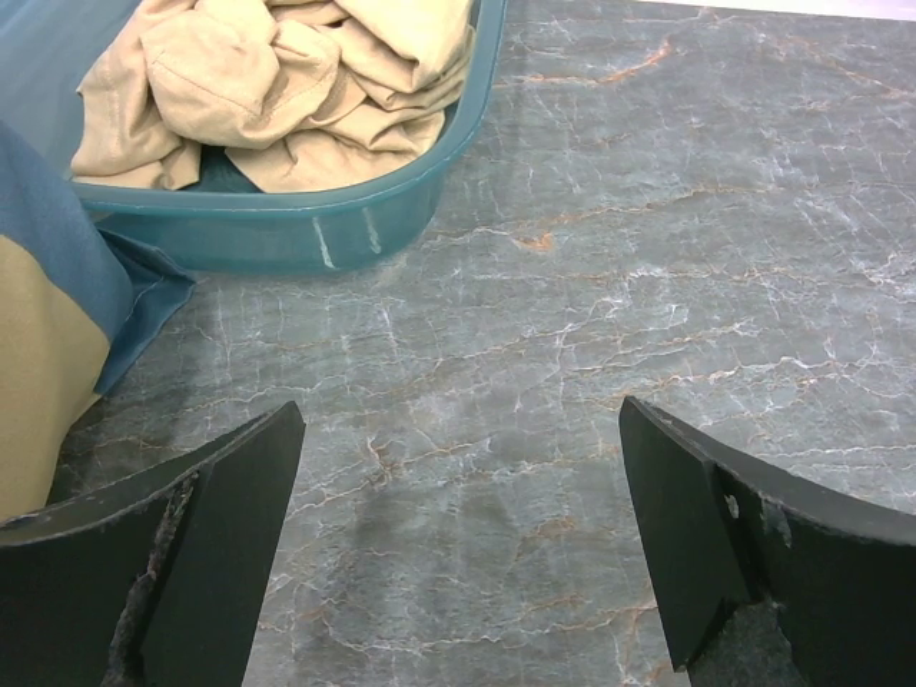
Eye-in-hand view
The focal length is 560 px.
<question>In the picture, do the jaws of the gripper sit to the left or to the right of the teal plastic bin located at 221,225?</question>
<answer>Right</answer>
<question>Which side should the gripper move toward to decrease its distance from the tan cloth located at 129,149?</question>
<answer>Left</answer>
